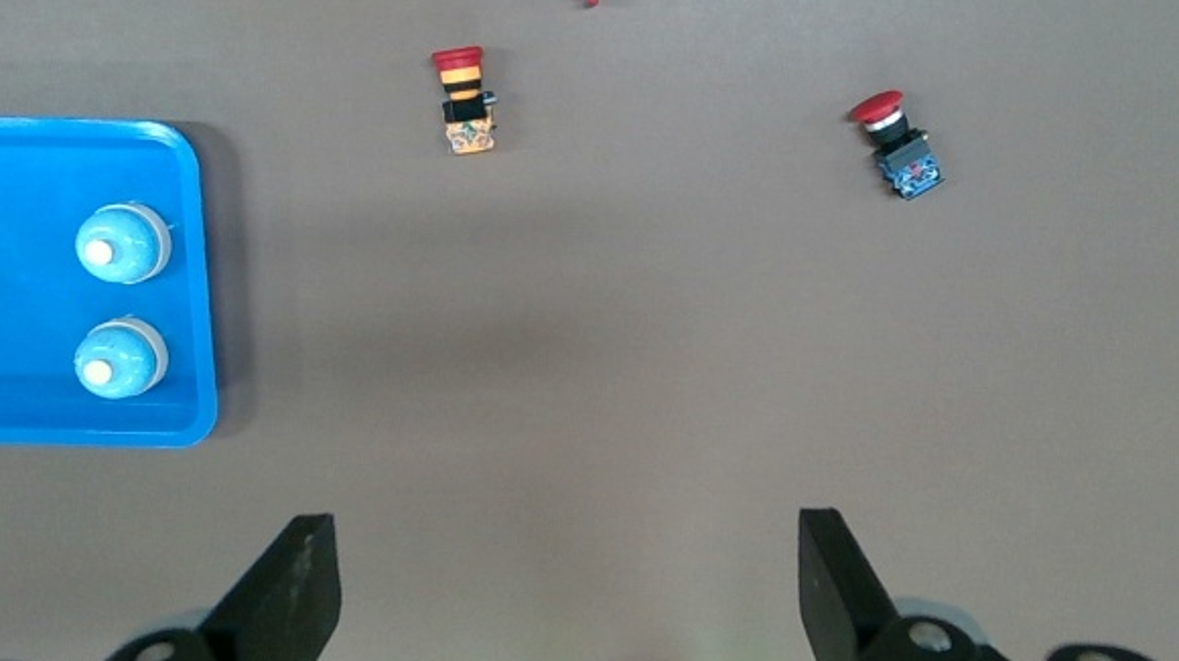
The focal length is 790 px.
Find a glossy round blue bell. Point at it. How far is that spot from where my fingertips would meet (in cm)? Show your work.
Where the fingertips would meet: pixel (567, 525), depth ~ 16.4 cm
Glossy round blue bell: pixel (124, 246), depth ~ 58.8 cm
Forward = object depth - fingertip depth = 58.8 - 16.4 = 42.4 cm
Right of the fingertips ~ -36.3 cm
Down from the fingertips ~ -5.5 cm
Distance = sqrt(forward**2 + right**2 + down**2) = sqrt(42.4**2 + (-36.3)**2 + (-5.5)**2) = 56.1 cm
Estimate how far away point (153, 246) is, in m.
0.599
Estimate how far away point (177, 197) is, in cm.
62.1
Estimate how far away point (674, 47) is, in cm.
59.6
